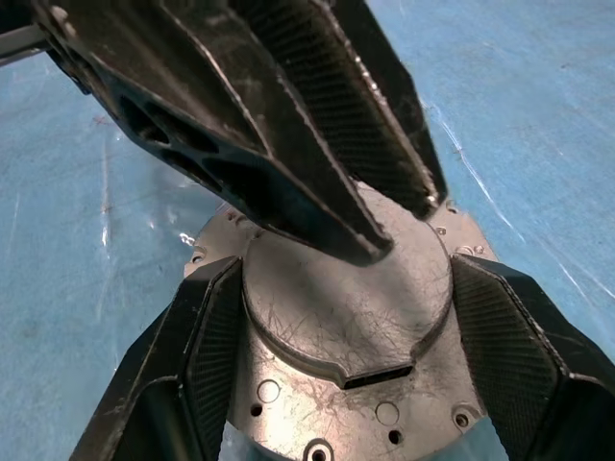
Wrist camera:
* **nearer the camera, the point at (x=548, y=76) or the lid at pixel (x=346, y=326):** The lid at pixel (x=346, y=326).
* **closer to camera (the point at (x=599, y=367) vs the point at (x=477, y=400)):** The point at (x=599, y=367).
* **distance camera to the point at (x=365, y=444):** 8 cm.
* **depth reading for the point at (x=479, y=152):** 19 cm.
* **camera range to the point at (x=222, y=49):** 5 cm.
